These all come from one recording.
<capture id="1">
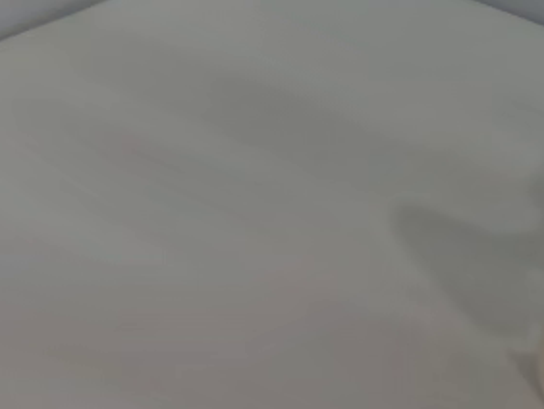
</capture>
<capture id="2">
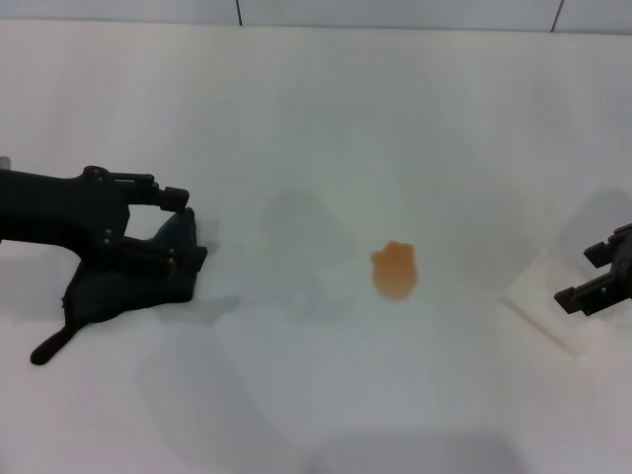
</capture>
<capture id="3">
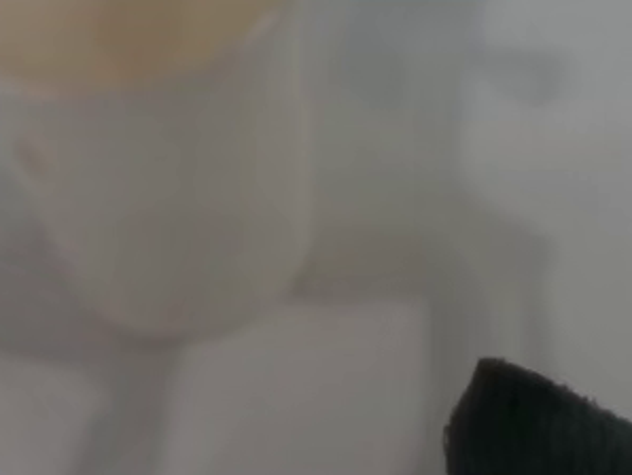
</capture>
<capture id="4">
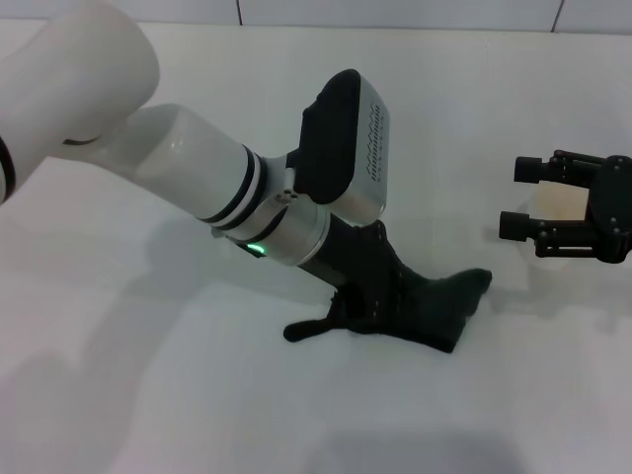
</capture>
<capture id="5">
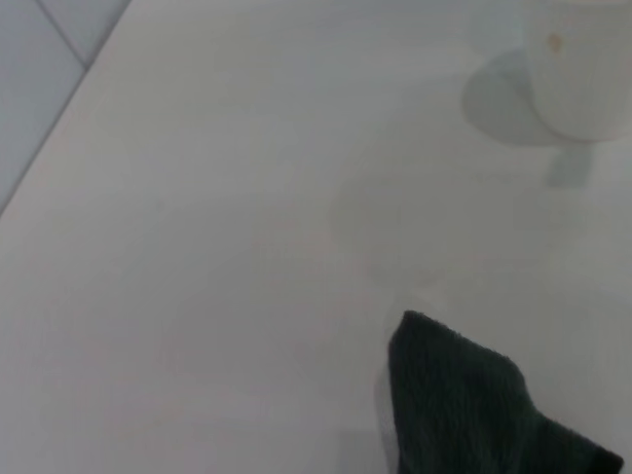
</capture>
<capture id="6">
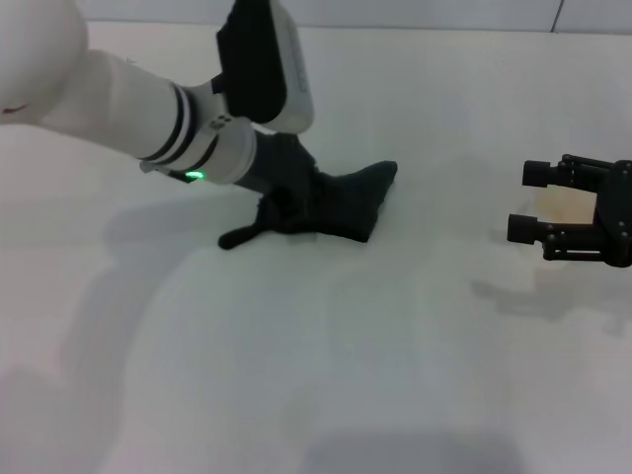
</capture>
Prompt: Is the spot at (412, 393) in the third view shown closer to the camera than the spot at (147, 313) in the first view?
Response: Yes

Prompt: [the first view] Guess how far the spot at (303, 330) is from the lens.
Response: 50.2 cm

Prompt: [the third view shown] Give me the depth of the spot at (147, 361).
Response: 27.1 cm

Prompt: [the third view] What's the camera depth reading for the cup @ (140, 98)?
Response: 20.6 cm

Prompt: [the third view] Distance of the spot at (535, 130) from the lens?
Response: 30.1 cm

